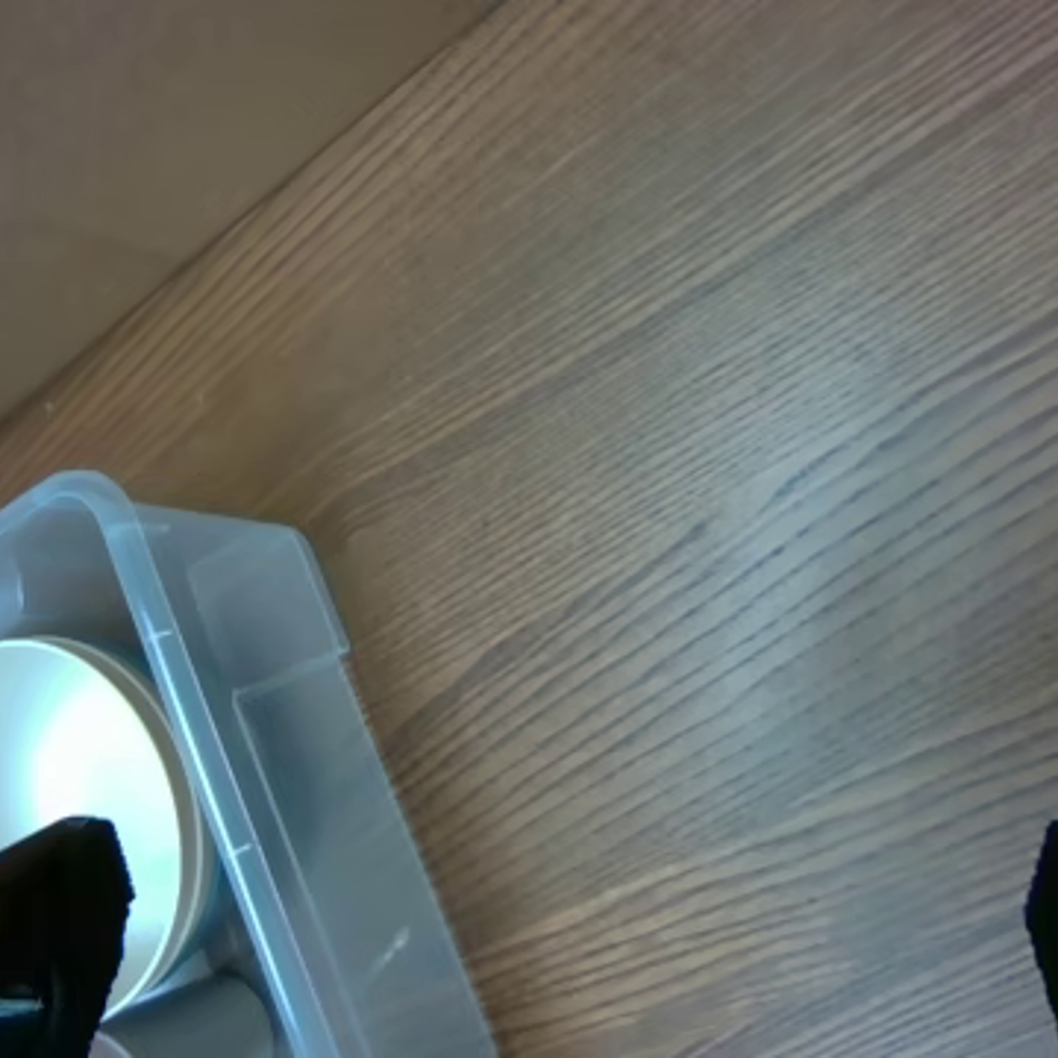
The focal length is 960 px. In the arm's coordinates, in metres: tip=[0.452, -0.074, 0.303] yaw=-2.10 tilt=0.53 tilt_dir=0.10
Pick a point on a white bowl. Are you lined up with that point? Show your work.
White bowl: at (33, 739)
Where the gripper would land: (815, 608)
Error right in the image ≈ -0.344 m
Error up in the image ≈ -0.069 m
Image right, in the arm's axes = (cos(yaw), sin(yaw)) = (cos(-2.10), sin(-2.10)) = (-0.505, -0.863)
Image up, in the arm's axes = (-sin(yaw), cos(yaw)) = (0.863, -0.505)
Move = error right · image right + error up · image up = -0.344 · (-0.505, -0.863) + (-0.069) · (0.863, -0.505) = (0.114, 0.332) m
New position = tip + move = (0.452, -0.074) + (0.114, 0.332) = (0.566, 0.258) m
Distance to move = √(0.114² + 0.332²) = 0.351 m
Lined up (within 0.02 m)? 0.351 ≥ 0.02, so no
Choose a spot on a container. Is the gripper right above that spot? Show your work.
Container: at (289, 745)
Where the gripper would land: (815, 608)
Error right in the image ≈ -0.217 m
Error up in the image ≈ -0.064 m
Image right, in the arm's axes = (cos(yaw), sin(yaw)) = (cos(-2.10), sin(-2.10)) = (-0.505, -0.863)
Image up, in the arm's axes = (-sin(yaw), cos(yaw)) = (0.863, -0.505)
Move = error right · image right + error up · image up = -0.217 · (-0.505, -0.863) + (-0.064) · (0.863, -0.505) = (0.054, 0.220) m
New position = tip + move = (0.452, -0.074) + (0.054, 0.220) = (0.506, 0.146) m
Distance to move = √(0.054² + 0.220²) = 0.227 m
Lined up (within 0.02 m)? 0.227 ≥ 0.02, so no
